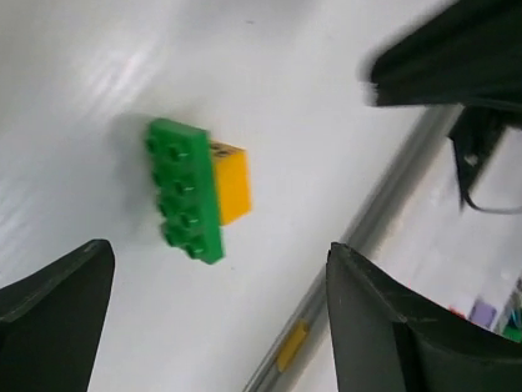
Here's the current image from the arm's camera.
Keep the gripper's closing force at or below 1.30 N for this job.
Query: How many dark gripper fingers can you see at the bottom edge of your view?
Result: Two dark fingers show at the bottom edge.
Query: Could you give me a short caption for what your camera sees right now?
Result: Toy bricks lie on a pale surface near dark gripper fingers, with a strip running along the surface's edge.
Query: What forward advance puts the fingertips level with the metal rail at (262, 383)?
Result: 3.8 cm
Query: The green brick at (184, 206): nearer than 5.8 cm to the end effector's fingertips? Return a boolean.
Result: false
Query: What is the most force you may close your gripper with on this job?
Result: 1.30 N
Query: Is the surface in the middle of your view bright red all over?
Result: No, it's a pale whitish grey.
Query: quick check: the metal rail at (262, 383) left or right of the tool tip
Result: right
